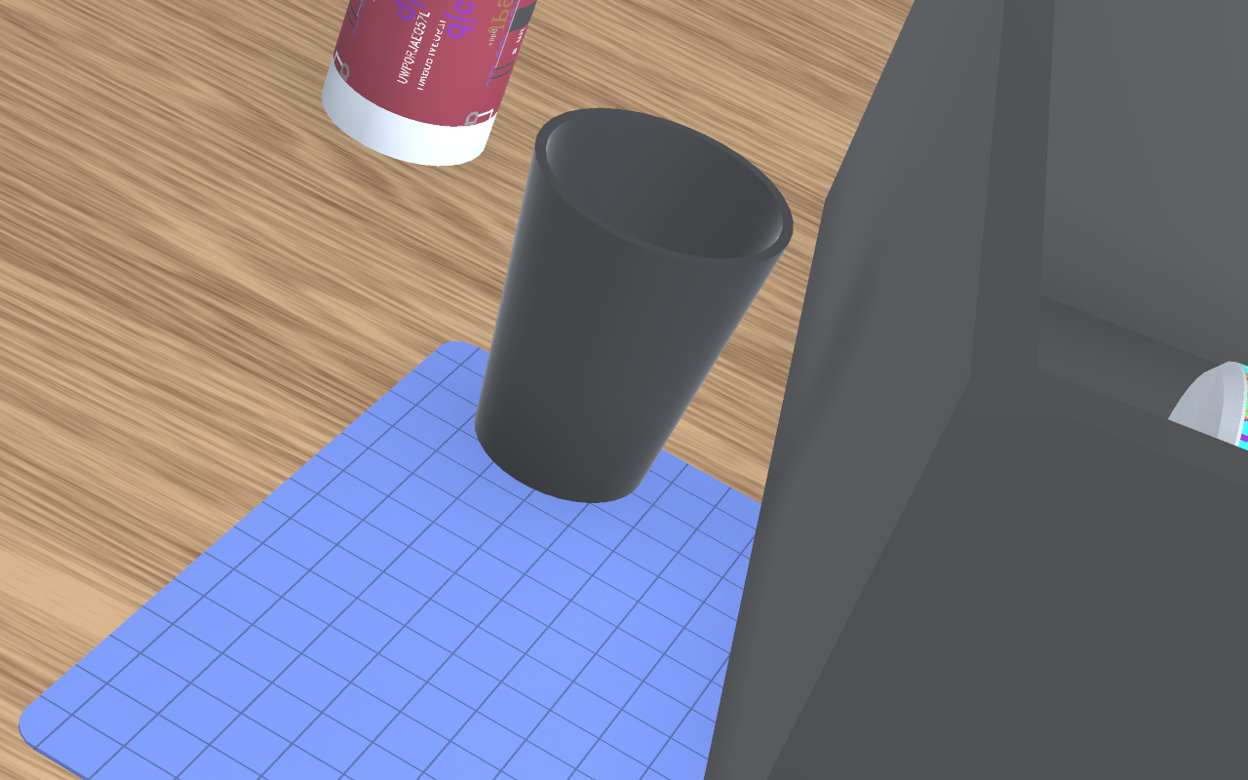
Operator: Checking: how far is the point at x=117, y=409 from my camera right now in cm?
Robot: 65
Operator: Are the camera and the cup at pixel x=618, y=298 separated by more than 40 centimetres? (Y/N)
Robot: Y.
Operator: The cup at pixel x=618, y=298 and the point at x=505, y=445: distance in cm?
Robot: 6
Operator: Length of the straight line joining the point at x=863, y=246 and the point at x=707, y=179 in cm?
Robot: 5
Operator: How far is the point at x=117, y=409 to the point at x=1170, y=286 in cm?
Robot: 37
